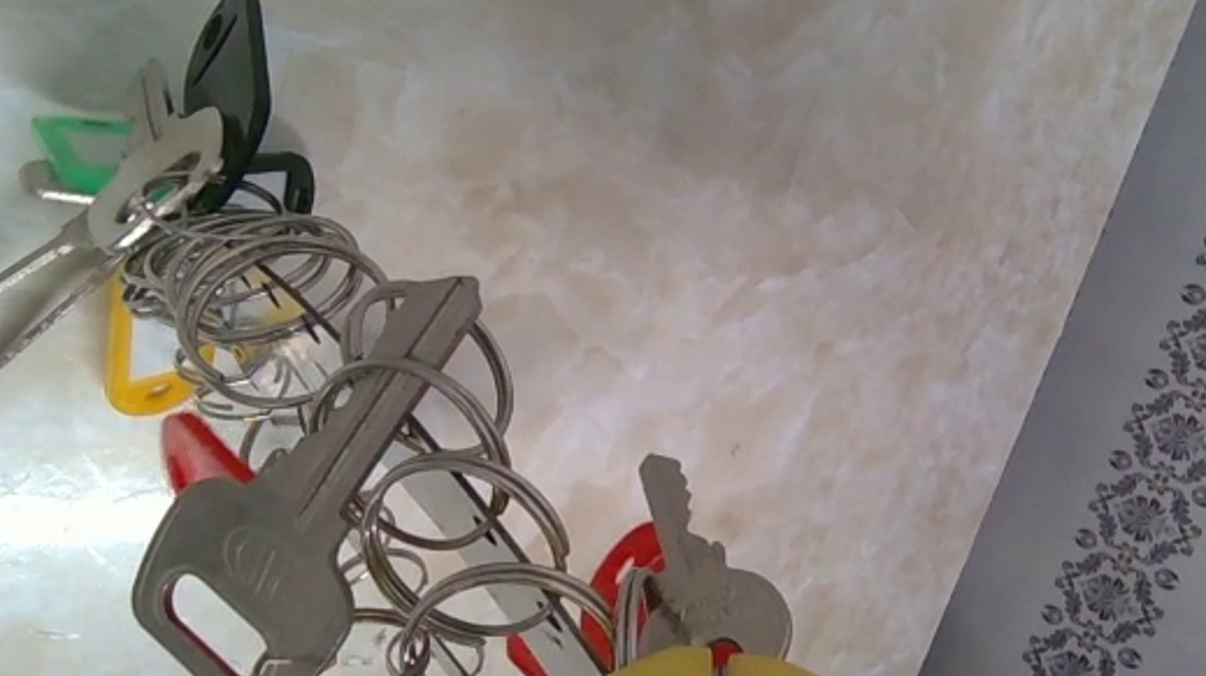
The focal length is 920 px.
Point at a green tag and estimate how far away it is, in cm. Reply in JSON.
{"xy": [84, 147], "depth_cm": 17.6}
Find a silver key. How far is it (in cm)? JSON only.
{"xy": [259, 542], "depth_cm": 11.6}
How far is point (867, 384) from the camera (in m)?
0.427
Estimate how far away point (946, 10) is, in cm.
36.5
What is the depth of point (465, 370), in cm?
26.2
